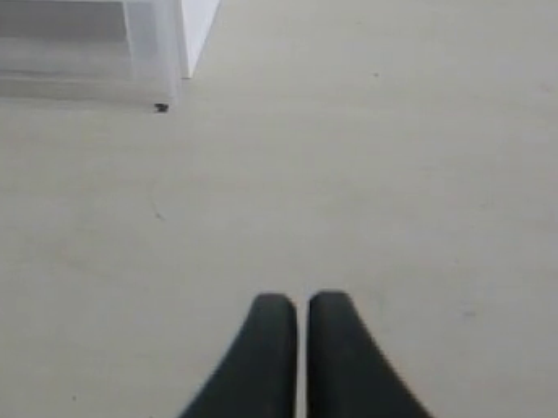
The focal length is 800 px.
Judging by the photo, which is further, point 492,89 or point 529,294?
point 492,89

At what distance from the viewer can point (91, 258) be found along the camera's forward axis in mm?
363

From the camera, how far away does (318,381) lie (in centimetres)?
9.5

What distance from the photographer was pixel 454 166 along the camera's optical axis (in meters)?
0.40

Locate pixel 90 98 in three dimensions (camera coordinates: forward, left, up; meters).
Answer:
(0.463, 0.109, 0.064)

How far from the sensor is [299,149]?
416 millimetres

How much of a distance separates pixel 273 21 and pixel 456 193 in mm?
202

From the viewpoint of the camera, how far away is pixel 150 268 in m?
0.36

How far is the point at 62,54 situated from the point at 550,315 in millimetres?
308

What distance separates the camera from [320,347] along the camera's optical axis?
0.329 ft

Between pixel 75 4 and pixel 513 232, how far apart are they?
0.27 meters

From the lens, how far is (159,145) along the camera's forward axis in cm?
42.5

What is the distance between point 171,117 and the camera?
444mm

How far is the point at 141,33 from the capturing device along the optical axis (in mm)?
450

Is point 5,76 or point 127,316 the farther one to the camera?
point 5,76

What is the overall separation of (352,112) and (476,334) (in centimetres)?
16.2

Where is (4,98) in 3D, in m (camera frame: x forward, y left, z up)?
(0.466, 0.158, 0.065)

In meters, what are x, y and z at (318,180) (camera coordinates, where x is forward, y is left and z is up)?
(0.396, -0.020, 0.014)

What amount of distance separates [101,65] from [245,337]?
39.3 cm

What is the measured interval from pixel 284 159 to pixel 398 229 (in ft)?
0.25
